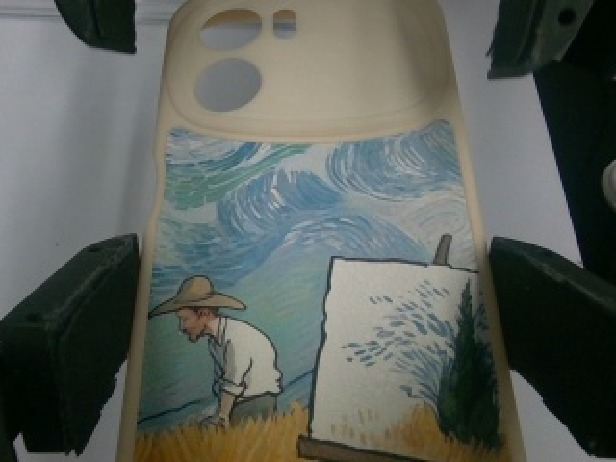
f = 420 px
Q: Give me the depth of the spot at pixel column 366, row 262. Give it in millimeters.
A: 88
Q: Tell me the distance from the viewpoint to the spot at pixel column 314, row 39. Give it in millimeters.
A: 109
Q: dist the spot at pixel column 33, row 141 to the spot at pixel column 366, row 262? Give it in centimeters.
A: 21.0
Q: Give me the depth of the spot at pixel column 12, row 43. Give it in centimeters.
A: 23.3
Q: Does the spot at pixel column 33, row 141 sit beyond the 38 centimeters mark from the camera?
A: no
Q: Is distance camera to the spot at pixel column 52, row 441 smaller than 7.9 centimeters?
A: yes
